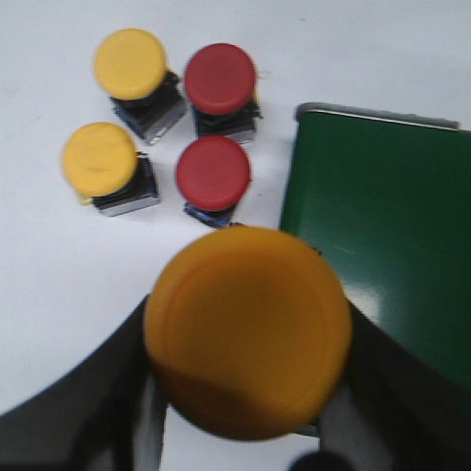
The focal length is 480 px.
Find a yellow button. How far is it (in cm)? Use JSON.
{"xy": [248, 332], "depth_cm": 9.0}
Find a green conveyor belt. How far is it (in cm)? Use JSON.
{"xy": [425, 255], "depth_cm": 23.3}
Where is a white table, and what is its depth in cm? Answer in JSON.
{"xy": [14, 274], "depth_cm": 30.6}
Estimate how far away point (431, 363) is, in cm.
22.5
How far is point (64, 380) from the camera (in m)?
0.080
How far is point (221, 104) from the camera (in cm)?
24.3
